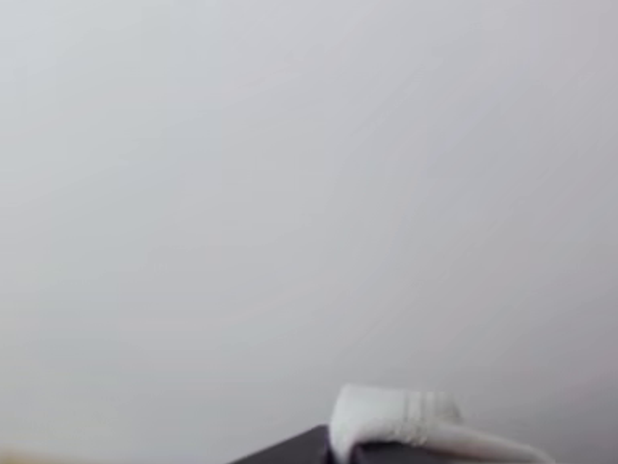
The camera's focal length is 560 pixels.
Who is nearer to the camera, the surface at (495, 381) or the surface at (116, 315)?

surface at (116, 315)

i need the depth for the surface at (344, 260)
Answer in centimetres. Number only.

59.5

Please tell me the depth of the surface at (408, 336) as seen from the camera. Answer in centimetres. Number only.

63.8

which is deeper the surface at (360, 65) or the surface at (207, 456)

surface at (207, 456)

From this vantage point, how far off is the surface at (456, 357)? Answer in centimetres. Number only.

65.6

